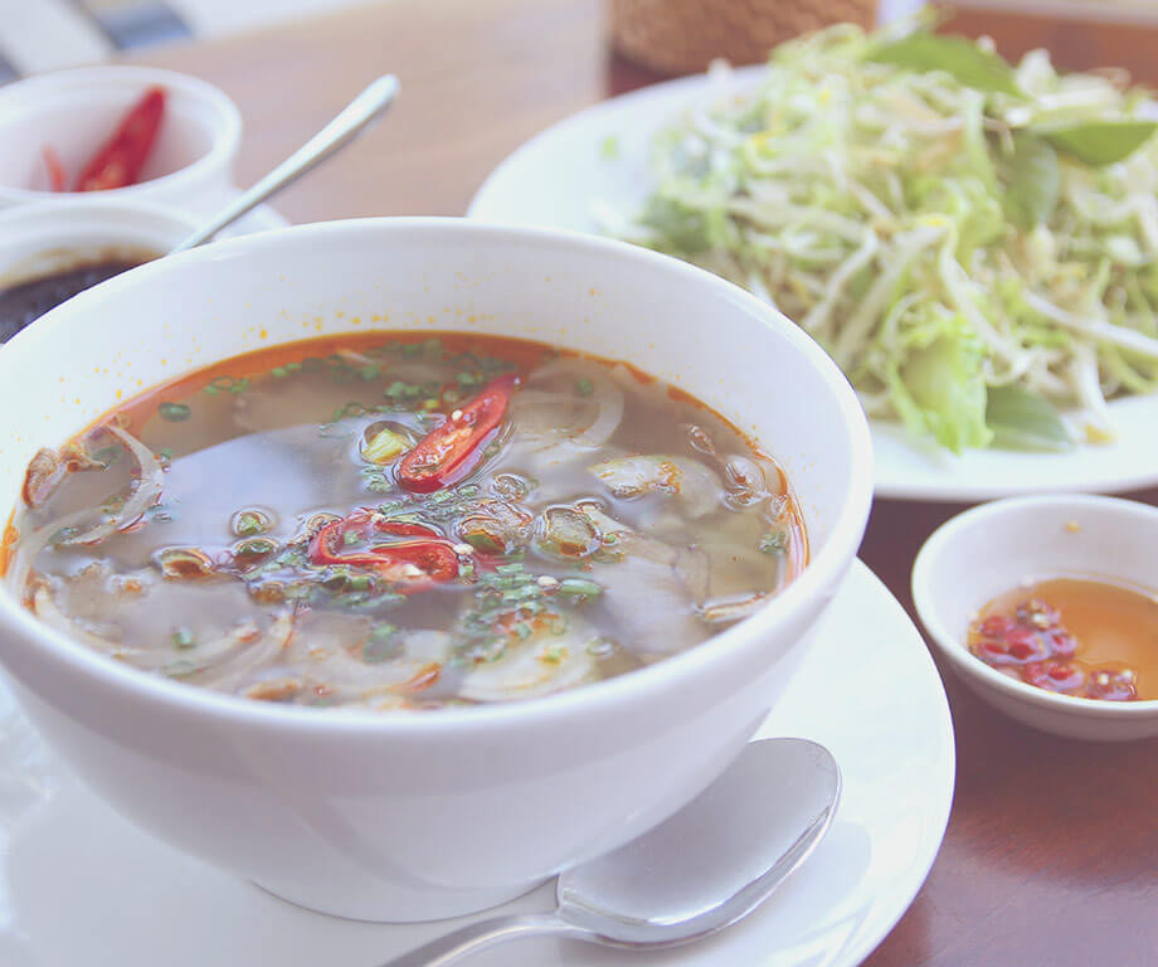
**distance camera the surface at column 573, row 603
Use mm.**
Roughly 372 millimetres.

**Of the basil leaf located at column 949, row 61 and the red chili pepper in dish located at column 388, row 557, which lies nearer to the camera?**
Pretty sure it's the red chili pepper in dish.

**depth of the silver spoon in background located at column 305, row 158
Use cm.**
The depth is 50.4 centimetres.

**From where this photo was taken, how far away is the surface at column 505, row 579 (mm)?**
377 millimetres.

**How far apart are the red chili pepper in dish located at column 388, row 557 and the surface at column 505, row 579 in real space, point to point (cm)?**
Approximately 2.4 centimetres.

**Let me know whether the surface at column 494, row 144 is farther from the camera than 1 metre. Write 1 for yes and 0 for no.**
0

